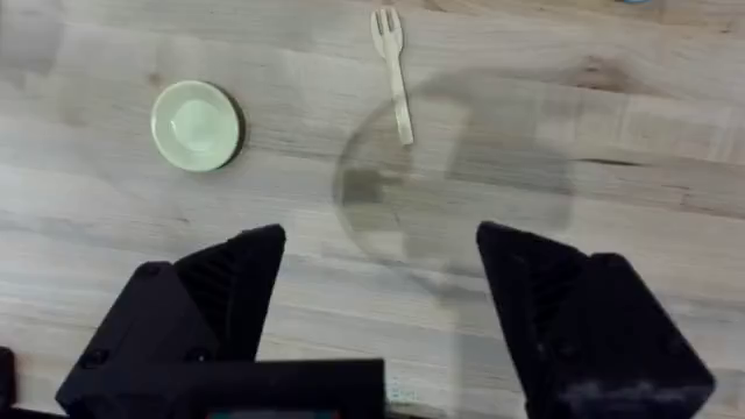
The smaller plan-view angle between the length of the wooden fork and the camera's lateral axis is 79 degrees.
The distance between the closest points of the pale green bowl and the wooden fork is 13.2 centimeters.
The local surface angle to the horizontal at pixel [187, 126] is 1 degree.
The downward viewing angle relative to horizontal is 76 degrees.
